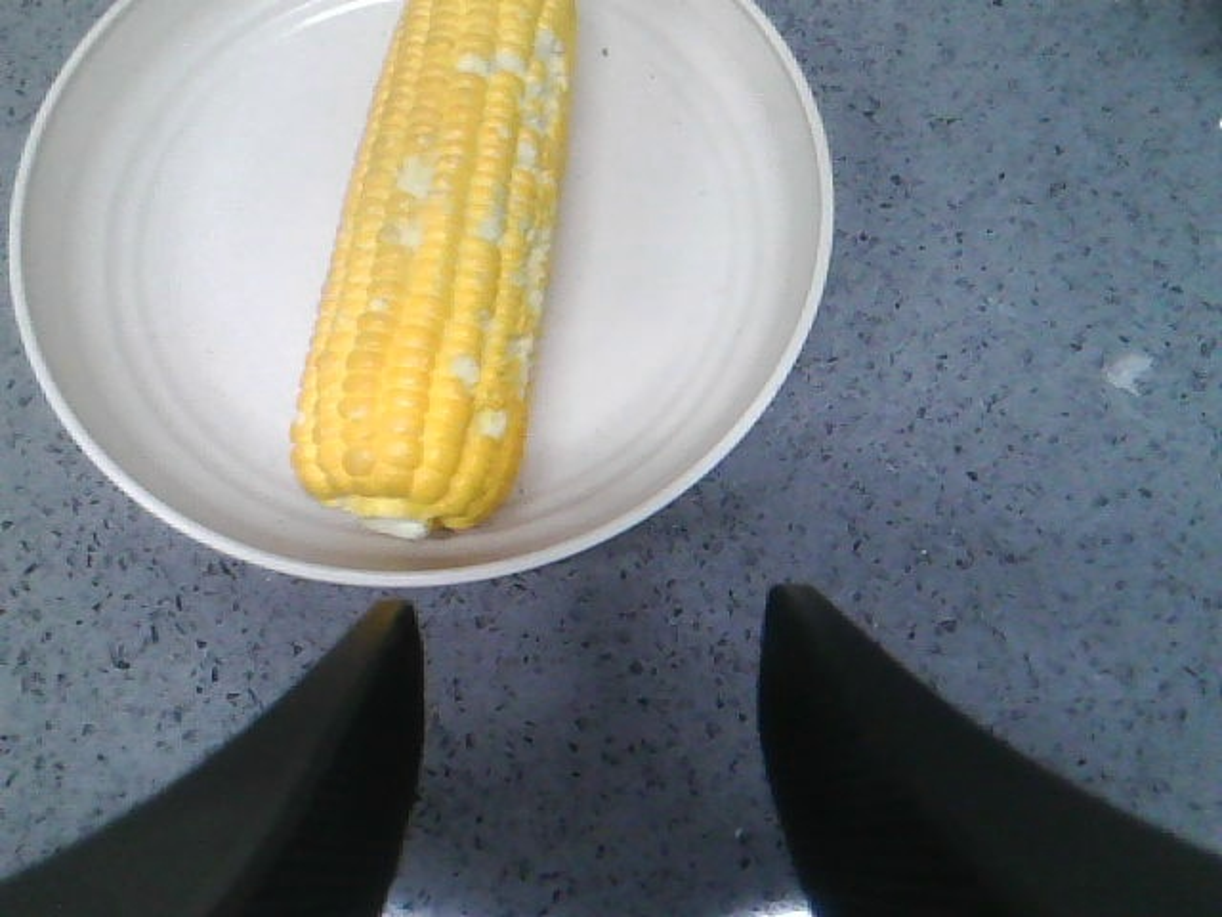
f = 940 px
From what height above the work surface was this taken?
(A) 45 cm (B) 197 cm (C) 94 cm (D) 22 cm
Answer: (D)
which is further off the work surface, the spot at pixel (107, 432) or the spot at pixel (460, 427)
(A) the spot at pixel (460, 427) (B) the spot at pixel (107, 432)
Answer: (A)
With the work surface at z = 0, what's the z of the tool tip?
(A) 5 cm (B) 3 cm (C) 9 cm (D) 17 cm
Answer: (C)
